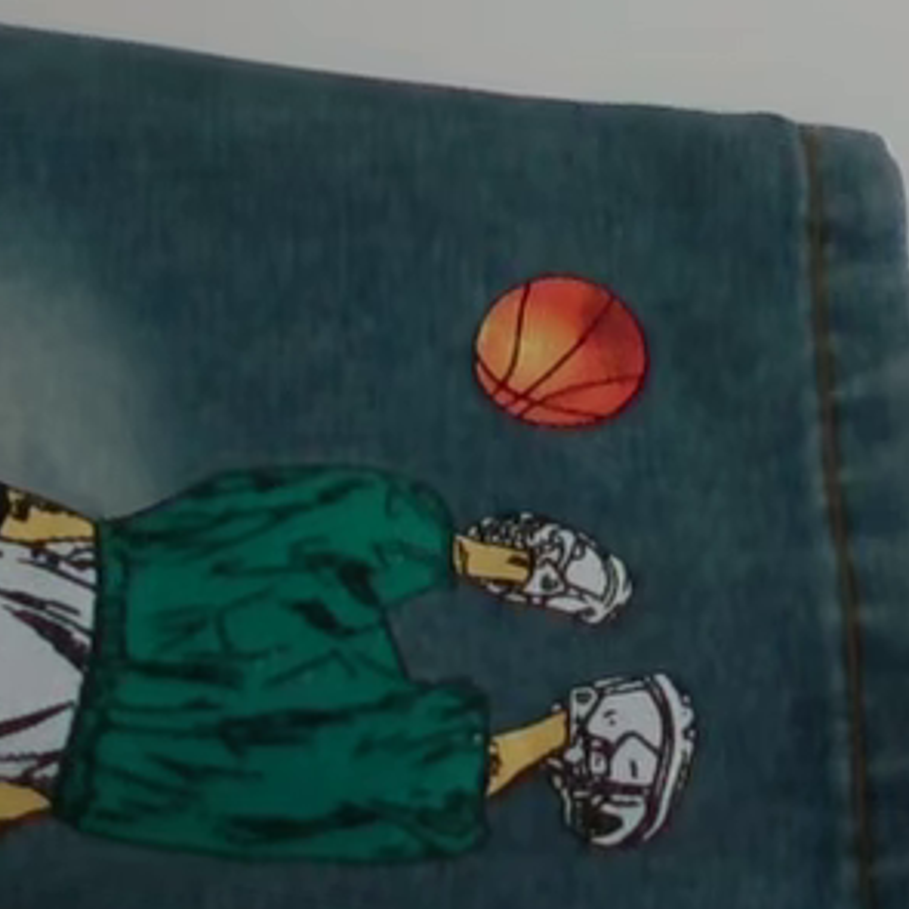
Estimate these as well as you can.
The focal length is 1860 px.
**Question:** Because of the stitched hem, which side of the frame is the safe lane, left or right?
**Answer:** left

**Question:** To touch the ball and then the stitched hem, should the gripper travel to the right or left?
**Answer:** right

